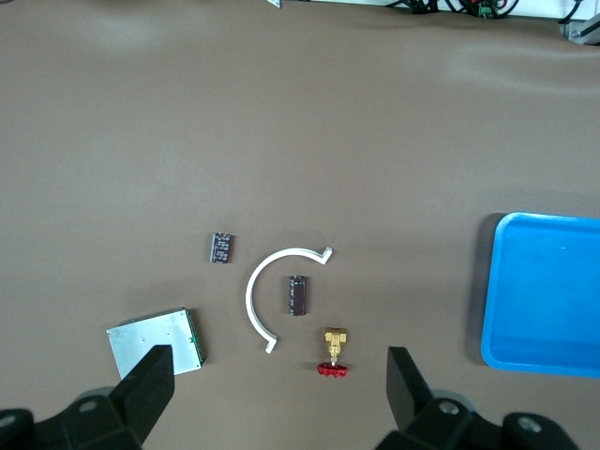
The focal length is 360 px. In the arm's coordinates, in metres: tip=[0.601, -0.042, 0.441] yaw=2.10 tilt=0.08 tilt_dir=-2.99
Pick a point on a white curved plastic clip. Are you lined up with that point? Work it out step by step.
White curved plastic clip: pixel (291, 252)
Where the gripper would land: (289, 262)
Offset right in the image ≈ 0.002 m
Offset up in the image ≈ 0.017 m
Image right, in the arm's axes = (cos(yaw), sin(yaw)) = (cos(2.10), sin(2.10)) = (-0.505, 0.863)
Image up, in the arm's axes = (-sin(yaw), cos(yaw)) = (-0.863, -0.505)
Move = offset right × image right + offset up × image up = 0.002 × (-0.505, 0.863) + 0.017 × (-0.863, -0.505) = (-0.016, -0.007) m
Goal = tip + move = (0.601, -0.042) + (-0.016, -0.007) = (0.585, -0.049) m
Length of the move = √((-0.016)² + (-0.007)²) = 0.017 m
Lined up (within 0.02 m)? 0.017 < 0.02, so yes
